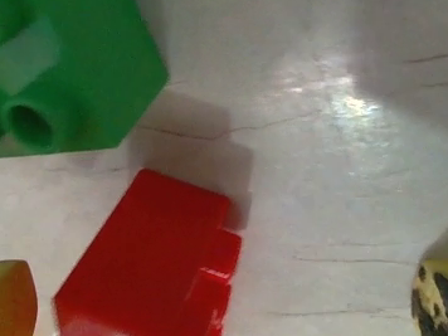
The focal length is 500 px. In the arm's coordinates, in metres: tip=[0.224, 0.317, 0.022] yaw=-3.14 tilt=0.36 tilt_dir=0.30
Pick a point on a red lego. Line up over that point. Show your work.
Red lego: at (149, 300)
Going straight down, the gripper lands at: (223, 285)
Offset right in the picture ≈ -0.007 m
Offset up in the picture ≈ 0.011 m (measured in the arm's xy plane; from this camera angle, the point appears below the landing spot)
Picture right, in the arm's axes = (cos(yaw), sin(yaw)) = (cos(-3.14), sin(-3.14)) = (-1.000, -0.002)
Picture up, in the arm's axes = (-sin(yaw), cos(yaw)) = (0.002, -1.000)
Move = offset right × picture right + offset up × picture up = -0.007 × (-1.000, -0.002) + 0.011 × (0.002, -1.000) = (0.007, -0.011) m
Target = tip + move = (0.224, 0.317) + (0.007, -0.011) = (0.231, 0.306) m
Distance to move = √(0.007² + (-0.011)²) = 0.013 m
Already lined up (within 0.02 m)? 0.013 < 0.02, so yes
